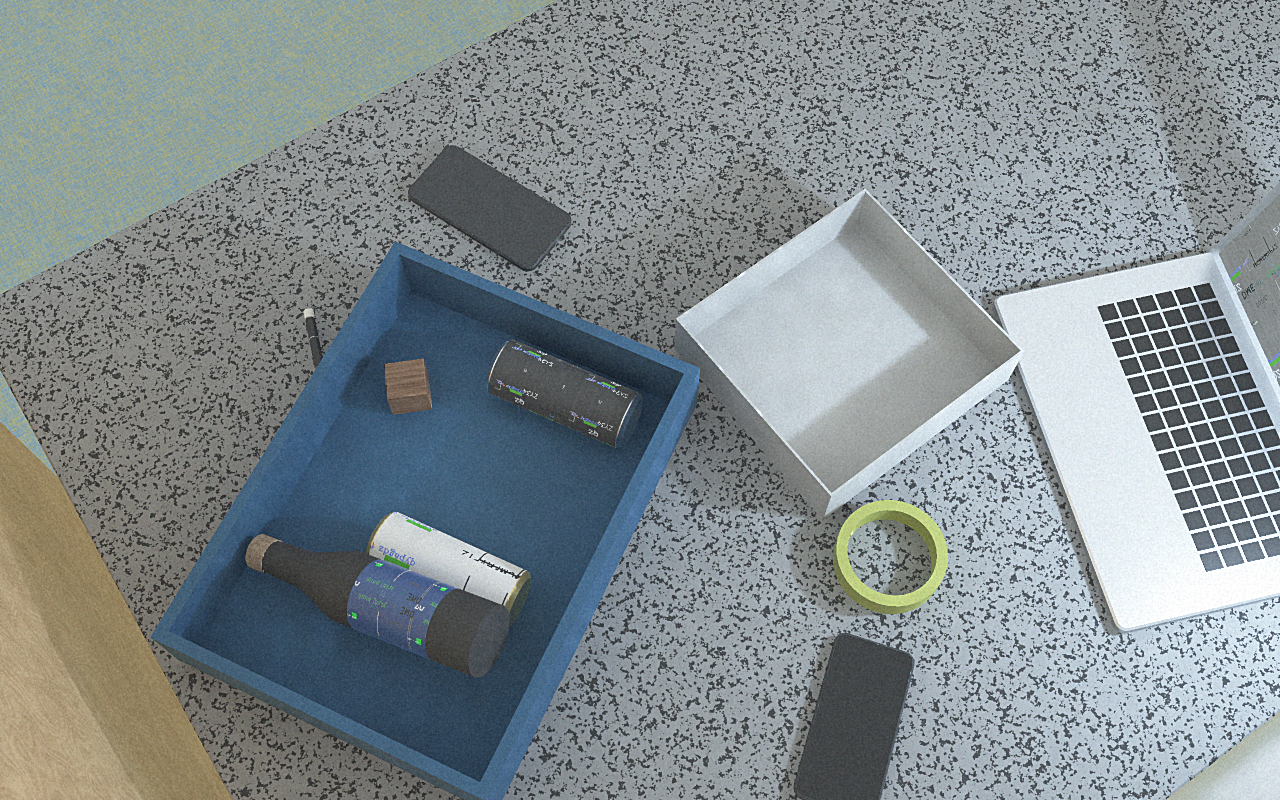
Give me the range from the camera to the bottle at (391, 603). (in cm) ~111 cm
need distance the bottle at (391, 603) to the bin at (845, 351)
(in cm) ~48 cm
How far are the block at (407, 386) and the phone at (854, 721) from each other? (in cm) ~48 cm
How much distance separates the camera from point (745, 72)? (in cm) ~144 cm
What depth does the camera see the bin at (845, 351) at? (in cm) ~131 cm
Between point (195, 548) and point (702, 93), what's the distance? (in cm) ~66 cm
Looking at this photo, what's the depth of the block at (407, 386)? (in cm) ~125 cm
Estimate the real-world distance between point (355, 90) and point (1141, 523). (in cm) ~171 cm
